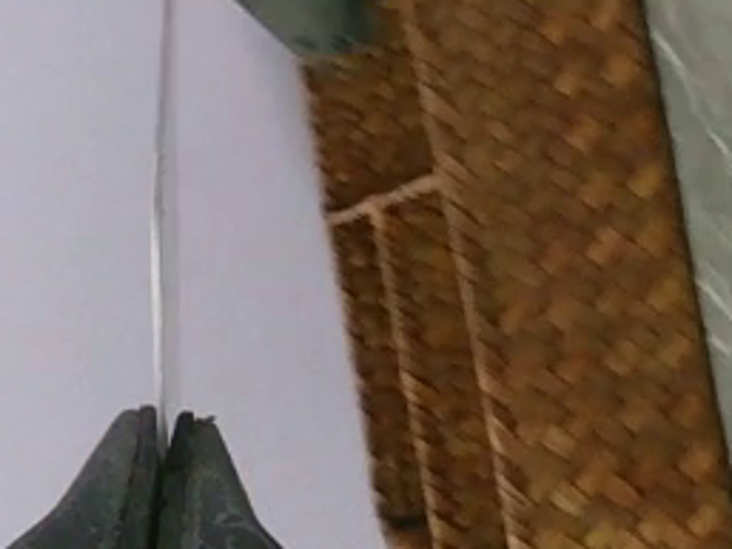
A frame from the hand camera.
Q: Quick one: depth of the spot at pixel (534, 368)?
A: Approx. 0.401 metres.
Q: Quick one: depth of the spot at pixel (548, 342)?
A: Approx. 0.402 metres.
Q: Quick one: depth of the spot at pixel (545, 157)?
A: Approx. 0.403 metres.
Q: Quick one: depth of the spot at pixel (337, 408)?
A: Approx. 0.704 metres.
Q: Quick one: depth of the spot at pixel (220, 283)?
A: Approx. 0.689 metres.
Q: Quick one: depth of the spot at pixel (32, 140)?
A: Approx. 0.666 metres.
